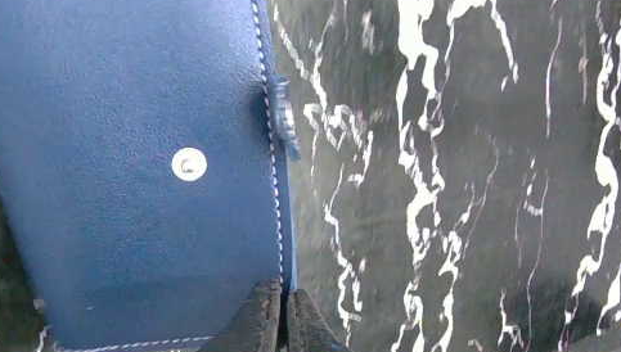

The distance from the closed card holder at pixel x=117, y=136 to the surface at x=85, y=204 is 2.0 cm.
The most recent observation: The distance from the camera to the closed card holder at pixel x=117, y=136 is 13.7 cm.
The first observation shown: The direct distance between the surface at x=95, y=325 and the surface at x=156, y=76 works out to 7.1 cm.
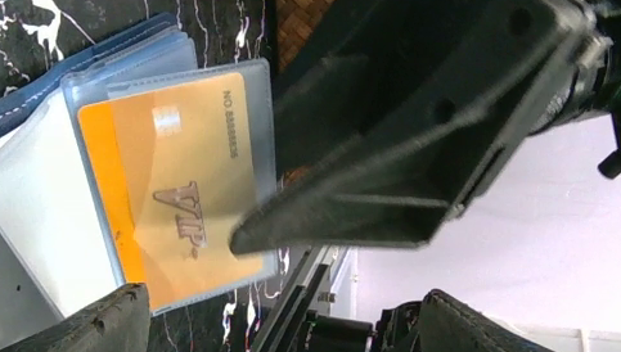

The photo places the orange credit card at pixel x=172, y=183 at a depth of 19.1 cm.
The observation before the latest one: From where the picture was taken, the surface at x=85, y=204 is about 14.0 cm away.
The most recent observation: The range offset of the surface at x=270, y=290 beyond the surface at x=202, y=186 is 20.5 cm.
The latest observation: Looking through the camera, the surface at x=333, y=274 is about 63.0 cm away.
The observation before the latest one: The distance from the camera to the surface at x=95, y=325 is 15.0 cm.
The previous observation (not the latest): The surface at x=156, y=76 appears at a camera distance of 13.4 cm.
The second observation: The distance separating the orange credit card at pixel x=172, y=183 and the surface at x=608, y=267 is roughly 66.4 cm.
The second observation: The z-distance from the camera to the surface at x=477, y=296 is 75.3 cm.
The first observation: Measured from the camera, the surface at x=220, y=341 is 10.0 cm away.
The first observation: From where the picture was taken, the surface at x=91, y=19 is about 13.2 cm away.
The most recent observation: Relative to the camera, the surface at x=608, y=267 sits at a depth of 69.4 cm.
